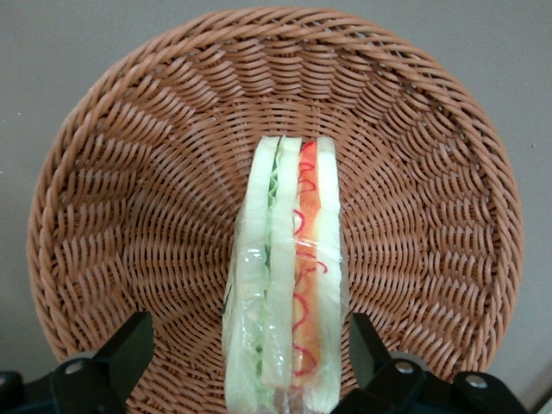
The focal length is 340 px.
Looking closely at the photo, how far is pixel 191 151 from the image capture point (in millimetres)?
227

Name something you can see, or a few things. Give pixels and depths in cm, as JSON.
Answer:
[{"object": "sandwich", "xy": [289, 285], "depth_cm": 15.1}]

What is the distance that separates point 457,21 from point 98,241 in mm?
291

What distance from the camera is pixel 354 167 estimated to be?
228 millimetres

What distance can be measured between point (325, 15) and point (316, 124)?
0.222ft

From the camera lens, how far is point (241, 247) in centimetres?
16.3

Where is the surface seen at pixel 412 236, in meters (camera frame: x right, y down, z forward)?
(0.097, 0.018, 0.242)

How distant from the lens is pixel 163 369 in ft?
0.795

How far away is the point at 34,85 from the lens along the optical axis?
229 mm

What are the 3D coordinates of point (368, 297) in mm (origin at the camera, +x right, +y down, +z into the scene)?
(67, 64, 249)

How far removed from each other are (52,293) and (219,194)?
116 millimetres

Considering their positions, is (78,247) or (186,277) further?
(186,277)

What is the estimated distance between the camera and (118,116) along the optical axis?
7.48 inches

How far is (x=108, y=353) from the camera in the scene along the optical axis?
0.115 metres

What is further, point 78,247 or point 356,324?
point 78,247

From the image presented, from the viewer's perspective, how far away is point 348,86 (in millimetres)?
206

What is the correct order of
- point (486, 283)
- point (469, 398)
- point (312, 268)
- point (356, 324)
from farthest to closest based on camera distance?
1. point (486, 283)
2. point (312, 268)
3. point (356, 324)
4. point (469, 398)

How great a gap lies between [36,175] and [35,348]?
134 millimetres
